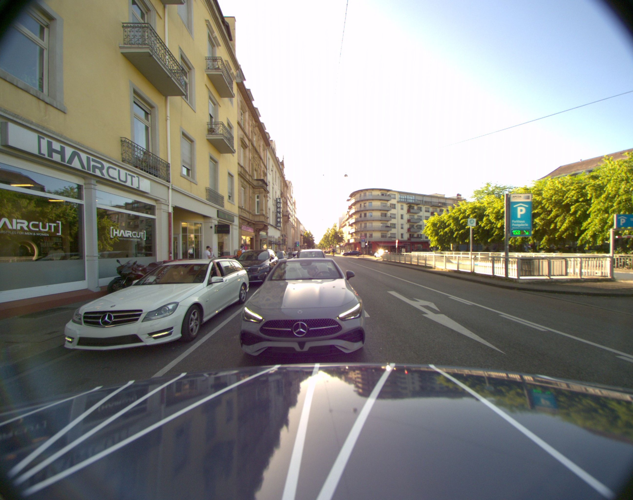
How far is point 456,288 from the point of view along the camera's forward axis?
31.6 feet

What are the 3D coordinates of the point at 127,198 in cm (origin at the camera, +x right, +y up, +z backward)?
(-699, 199, -818)

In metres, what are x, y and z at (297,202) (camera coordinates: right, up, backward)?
(-7.28, 17.82, -79.53)

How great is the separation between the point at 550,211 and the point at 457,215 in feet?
31.7

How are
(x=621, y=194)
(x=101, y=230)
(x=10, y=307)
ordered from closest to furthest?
1. (x=10, y=307)
2. (x=621, y=194)
3. (x=101, y=230)

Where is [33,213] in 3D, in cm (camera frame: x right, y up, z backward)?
(-1195, 163, -935)

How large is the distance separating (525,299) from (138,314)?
35.1 ft

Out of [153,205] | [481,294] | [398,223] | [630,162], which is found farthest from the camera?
[398,223]

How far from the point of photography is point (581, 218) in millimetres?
16397

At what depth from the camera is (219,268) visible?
586 centimetres

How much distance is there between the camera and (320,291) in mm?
3907

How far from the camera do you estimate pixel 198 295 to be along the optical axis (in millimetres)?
4420

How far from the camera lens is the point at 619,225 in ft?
31.2

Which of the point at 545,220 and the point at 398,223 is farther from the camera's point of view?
the point at 398,223

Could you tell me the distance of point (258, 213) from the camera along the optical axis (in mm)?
25530

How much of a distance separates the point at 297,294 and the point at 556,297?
9.52 metres

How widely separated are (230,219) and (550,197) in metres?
28.4

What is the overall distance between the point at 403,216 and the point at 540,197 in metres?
47.1

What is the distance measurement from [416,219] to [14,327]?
234 ft

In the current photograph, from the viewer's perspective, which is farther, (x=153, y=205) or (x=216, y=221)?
(x=216, y=221)

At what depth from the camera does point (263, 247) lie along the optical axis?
27.3 metres

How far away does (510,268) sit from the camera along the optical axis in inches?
391
